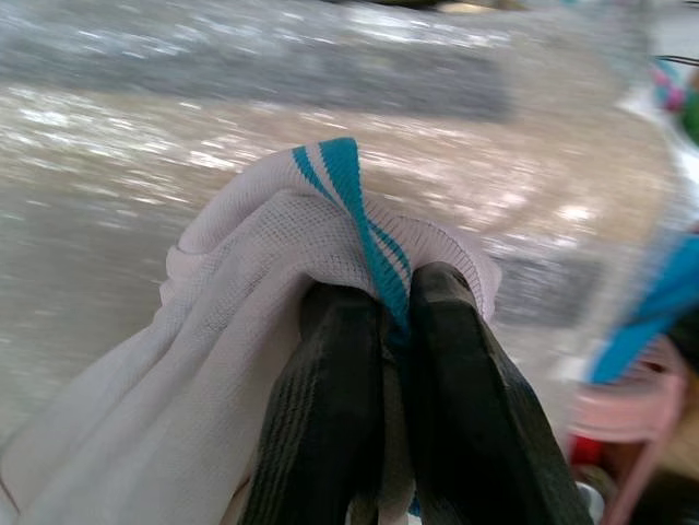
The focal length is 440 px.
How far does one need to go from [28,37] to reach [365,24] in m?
0.177

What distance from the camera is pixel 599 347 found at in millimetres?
280

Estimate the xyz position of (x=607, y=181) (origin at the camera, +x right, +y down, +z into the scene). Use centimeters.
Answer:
(13.7, -3.9, 23.4)

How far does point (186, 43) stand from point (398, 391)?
22.8 cm

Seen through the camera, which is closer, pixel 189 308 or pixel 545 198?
pixel 189 308

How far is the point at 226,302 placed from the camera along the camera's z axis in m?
0.096

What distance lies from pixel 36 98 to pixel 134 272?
0.102 m

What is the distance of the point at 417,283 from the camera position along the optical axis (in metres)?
0.077

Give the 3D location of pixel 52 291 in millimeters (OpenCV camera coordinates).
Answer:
(-181, 23, 269)

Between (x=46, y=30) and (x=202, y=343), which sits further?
(x=46, y=30)

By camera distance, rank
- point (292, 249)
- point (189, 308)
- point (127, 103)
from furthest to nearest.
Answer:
point (127, 103), point (189, 308), point (292, 249)

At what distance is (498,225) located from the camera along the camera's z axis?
24.3cm

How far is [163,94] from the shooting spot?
22.5cm

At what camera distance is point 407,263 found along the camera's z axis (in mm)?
80

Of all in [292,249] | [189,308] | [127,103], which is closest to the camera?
[292,249]

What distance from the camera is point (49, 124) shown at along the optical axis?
23.1 cm

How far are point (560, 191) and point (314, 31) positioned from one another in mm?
159

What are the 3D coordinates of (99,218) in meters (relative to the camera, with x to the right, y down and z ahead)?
(-0.140, -0.020, 0.248)

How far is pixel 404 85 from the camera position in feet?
0.779

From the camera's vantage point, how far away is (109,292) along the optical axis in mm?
266

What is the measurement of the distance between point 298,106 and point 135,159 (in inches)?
3.58

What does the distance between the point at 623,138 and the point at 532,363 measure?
14.5cm

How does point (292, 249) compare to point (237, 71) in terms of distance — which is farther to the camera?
point (237, 71)
